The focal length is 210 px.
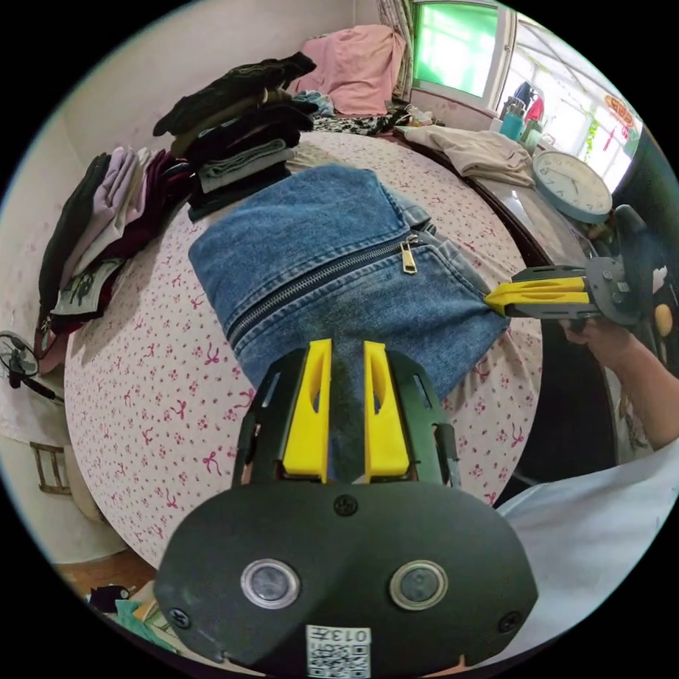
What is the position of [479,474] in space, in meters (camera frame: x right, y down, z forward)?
(0.183, 0.176, 0.197)

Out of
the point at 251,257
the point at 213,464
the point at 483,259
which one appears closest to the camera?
the point at 251,257

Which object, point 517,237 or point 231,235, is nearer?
point 231,235

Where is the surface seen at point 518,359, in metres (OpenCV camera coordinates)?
(0.276, 0.029, 0.246)

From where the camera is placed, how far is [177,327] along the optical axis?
29.2cm

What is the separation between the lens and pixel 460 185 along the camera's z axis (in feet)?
1.326

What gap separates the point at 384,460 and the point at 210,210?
0.579 m

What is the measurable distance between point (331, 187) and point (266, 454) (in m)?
0.261

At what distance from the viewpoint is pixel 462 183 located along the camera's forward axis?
0.409 m

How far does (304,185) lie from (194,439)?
0.360m

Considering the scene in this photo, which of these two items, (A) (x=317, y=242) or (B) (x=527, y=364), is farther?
(B) (x=527, y=364)

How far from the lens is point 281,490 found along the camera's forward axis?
4.8 cm

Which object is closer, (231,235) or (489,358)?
(231,235)

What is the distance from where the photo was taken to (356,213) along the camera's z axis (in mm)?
194

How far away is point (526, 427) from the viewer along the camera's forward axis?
210 millimetres

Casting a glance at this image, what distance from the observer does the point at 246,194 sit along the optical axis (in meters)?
0.397

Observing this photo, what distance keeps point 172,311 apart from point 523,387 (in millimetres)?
596

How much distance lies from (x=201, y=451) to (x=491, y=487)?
1.314ft

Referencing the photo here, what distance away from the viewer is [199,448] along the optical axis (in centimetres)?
22.5

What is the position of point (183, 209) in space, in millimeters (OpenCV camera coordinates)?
(-449, -374, 428)

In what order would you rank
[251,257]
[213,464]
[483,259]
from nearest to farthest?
[251,257] → [213,464] → [483,259]

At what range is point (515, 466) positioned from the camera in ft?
0.635
